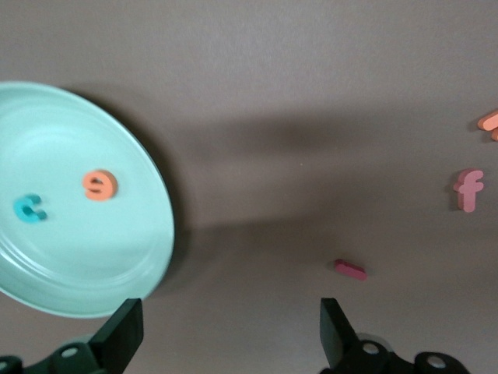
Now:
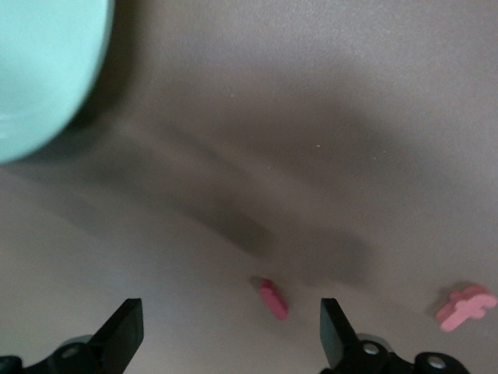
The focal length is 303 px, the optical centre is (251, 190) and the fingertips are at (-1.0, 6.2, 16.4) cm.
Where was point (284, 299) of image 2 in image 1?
[357, 265]
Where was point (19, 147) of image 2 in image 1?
[156, 277]
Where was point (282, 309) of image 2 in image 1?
[360, 271]
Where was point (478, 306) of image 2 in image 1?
[473, 182]
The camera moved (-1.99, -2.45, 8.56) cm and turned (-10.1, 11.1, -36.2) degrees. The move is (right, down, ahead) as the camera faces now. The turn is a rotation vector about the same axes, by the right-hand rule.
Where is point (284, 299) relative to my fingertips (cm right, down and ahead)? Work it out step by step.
Match in image 1: (357, 265)
Lens distortion: small
With the camera's turn undone = (357, 265) rotated by (10.1, -11.1, 36.2) degrees = (252, 239)
Shift in y = 239 - 299 = -60 px
Pixels from centre = 239 - 190 = 49 px
Depth = (focal length × move down - pixels from centre × move ahead) / shift = (303 × (-2.45) - 49 × 8.56) / (-60) = (-742.35 - 419.44) / (-60) = -1161.79 / (-60) = 19.4 cm
Right of the camera = (x - centre x) × depth / focal length = (284 - 251) × 19.4 / 303 = 2.1 cm
Down from the camera = (y - centre y) × depth / focal length = (299 - 190) × 19.4 / 303 = 7.0 cm
Offset = (right, down, depth) - fingertips = (2.1, 7.0, 19.4) - (-1.0, 6.2, 16.4) = (3.1, 0.8, 3.0) cm
Between the fingers? no
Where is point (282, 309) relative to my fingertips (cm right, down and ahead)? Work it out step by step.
Match in image 1: (360, 271)
Lens distortion: small
With the camera's turn undone = (360, 271) rotated by (10.1, -11.1, 36.2) degrees = (251, 245)
Shift in y = 245 - 309 = -64 px
Pixels from centre = 245 - 190 = 55 px
Depth = (focal length × move down - pixels from centre × move ahead) / shift = (303 × (-2.45) - 55 × 8.56) / (-64) = (-742.35 - 470.8) / (-64) = -1213.15 / (-64) = 19.0 cm
Right of the camera = (x - centre x) × depth / focal length = (282 - 251) × 19.0 / 303 = 1.9 cm
Down from the camera = (y - centre y) × depth / focal length = (309 - 190) × 19.0 / 303 = 7.5 cm
Offset = (right, down, depth) - fingertips = (1.9, 7.5, 19.0) - (-1.0, 6.2, 16.4) = (2.9, 1.3, 2.6) cm
Between the fingers? no
